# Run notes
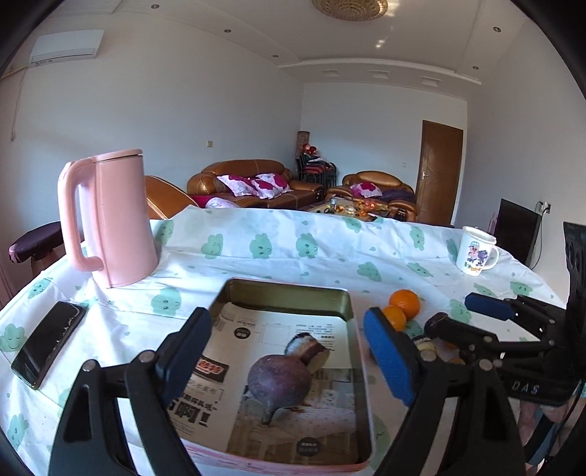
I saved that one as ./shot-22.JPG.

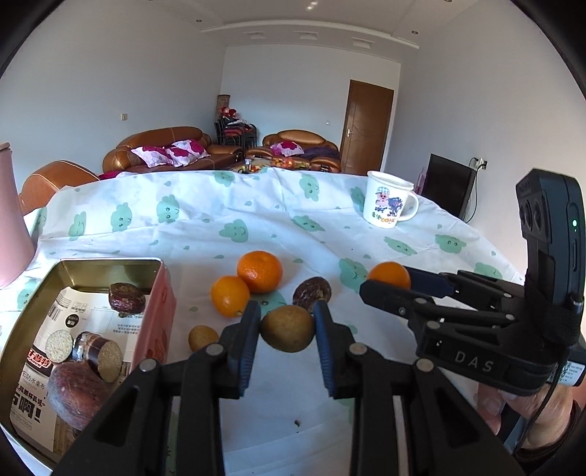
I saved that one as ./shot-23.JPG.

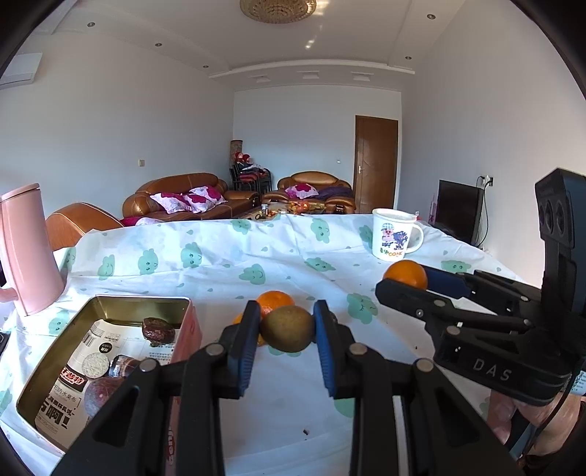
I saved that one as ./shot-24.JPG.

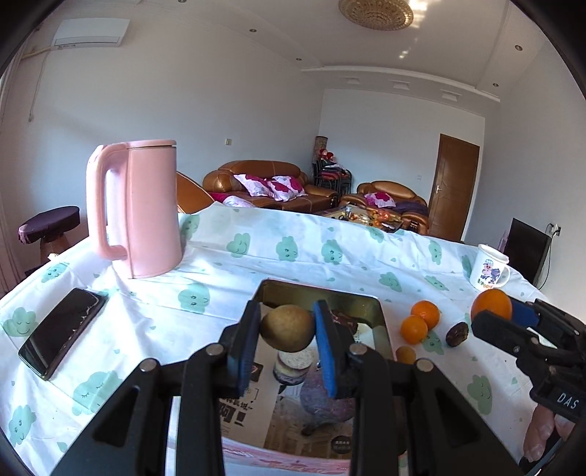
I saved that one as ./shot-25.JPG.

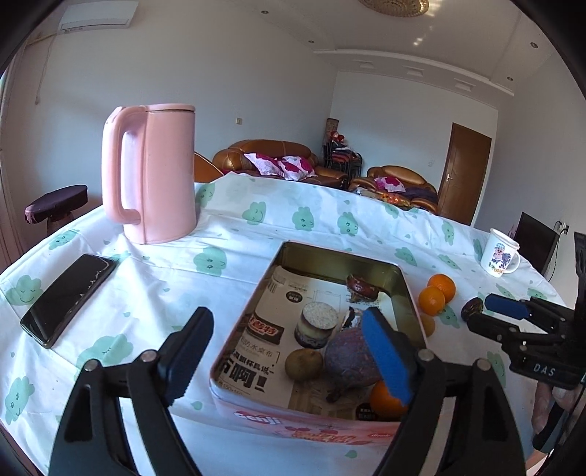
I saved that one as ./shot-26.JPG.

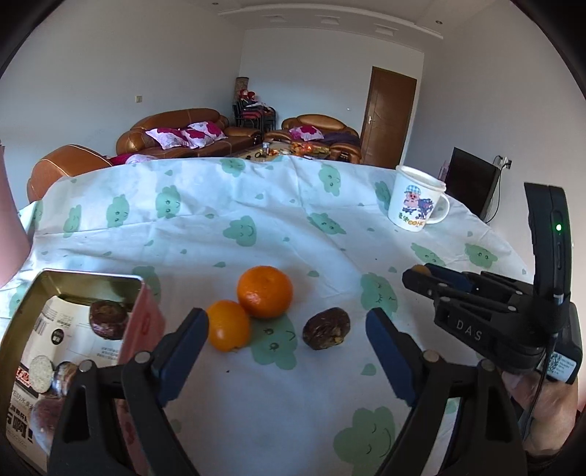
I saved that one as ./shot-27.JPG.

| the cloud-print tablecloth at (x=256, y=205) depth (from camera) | 0.349 m |
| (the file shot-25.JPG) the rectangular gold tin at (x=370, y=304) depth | 0.262 m |
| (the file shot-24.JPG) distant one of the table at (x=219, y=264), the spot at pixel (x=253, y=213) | The spot at pixel (x=253, y=213) |
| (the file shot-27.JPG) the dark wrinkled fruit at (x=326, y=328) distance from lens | 0.148 m |
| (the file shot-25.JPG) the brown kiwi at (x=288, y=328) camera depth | 0.104 m |
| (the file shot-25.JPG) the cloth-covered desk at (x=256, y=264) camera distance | 0.400 m |
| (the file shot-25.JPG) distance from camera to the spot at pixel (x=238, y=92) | 2.491 m |
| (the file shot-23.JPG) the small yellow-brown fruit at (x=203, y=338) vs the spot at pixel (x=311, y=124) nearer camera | The small yellow-brown fruit at (x=203, y=338) |
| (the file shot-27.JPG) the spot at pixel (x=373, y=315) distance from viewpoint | 0.101 m |
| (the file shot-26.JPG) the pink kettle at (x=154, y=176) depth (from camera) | 0.271 m |
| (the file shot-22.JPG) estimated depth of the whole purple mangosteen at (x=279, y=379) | 0.144 m |
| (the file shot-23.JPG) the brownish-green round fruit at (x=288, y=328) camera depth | 0.104 m |
